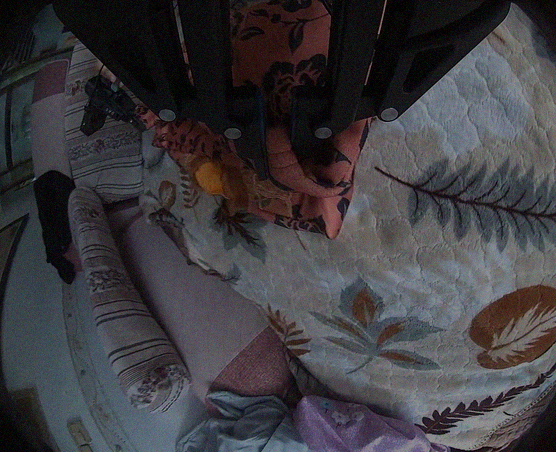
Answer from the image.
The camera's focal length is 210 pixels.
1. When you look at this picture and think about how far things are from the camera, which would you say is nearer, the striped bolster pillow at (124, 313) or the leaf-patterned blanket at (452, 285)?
leaf-patterned blanket
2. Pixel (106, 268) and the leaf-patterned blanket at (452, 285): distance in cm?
59.0
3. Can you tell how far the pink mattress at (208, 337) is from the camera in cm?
36.0
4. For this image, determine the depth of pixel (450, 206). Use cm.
12.5
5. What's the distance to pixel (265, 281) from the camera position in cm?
33.2
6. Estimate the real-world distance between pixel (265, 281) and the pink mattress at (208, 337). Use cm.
17.6
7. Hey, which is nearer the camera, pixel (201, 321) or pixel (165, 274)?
pixel (201, 321)
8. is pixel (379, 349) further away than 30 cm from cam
no
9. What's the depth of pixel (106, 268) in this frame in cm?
35.9
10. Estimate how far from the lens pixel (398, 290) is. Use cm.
17.5
